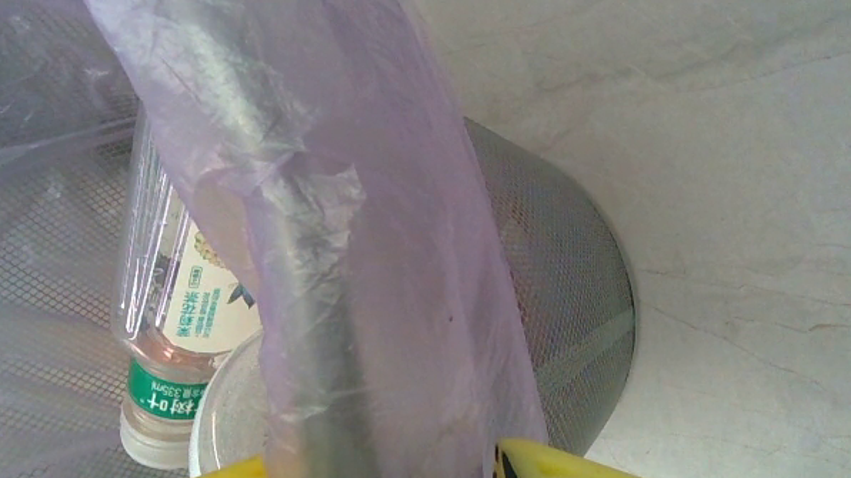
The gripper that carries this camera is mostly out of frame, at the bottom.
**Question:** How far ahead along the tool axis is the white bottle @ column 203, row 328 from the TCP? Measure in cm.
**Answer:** Estimated 10.3cm.

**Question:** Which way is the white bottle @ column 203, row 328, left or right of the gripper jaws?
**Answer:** Left.

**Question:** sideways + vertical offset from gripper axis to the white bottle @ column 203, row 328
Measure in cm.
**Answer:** It's 7.5cm left and 4.2cm down.

